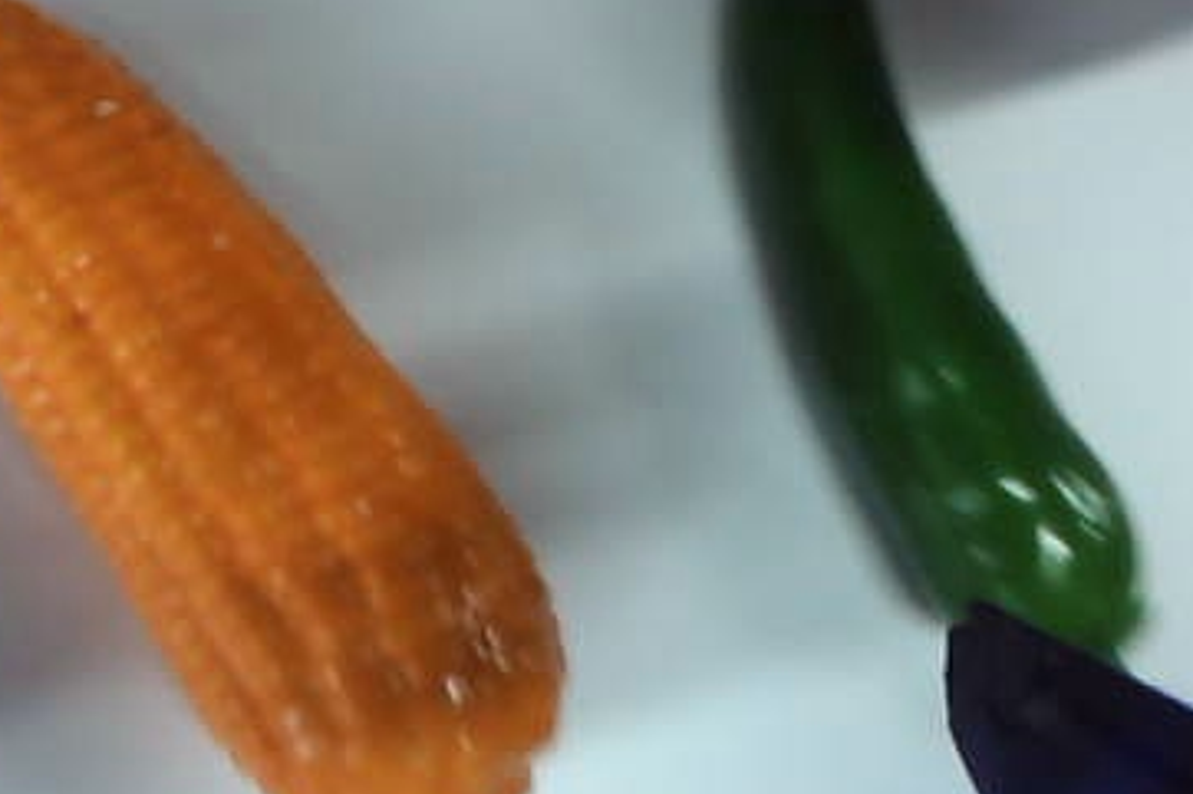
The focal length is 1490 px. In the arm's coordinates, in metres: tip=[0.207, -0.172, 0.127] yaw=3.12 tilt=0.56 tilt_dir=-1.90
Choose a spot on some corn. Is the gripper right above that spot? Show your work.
Corn: at (334, 584)
Where the gripper would land: (378, 649)
Offset right in the picture ≈ -0.005 m
Offset up in the picture ≈ 0.008 m
Picture right, in the arm's axes = (cos(yaw), sin(yaw)) = (cos(3.12), sin(3.12)) = (-1.000, 0.022)
Picture up, in the arm's axes = (-sin(yaw), cos(yaw)) = (-0.022, -1.000)
Move = offset right × picture right + offset up × picture up = -0.005 × (-1.000, 0.022) + 0.008 × (-0.022, -1.000) = (0.005, -0.008) m
New position = tip + move = (0.207, -0.172) + (0.005, -0.008) = (0.212, -0.180) m
Length of the move = √(0.005² + (-0.008)²) = 0.009 m
Lined up (within 0.02 m)? 0.009 < 0.02, so yes
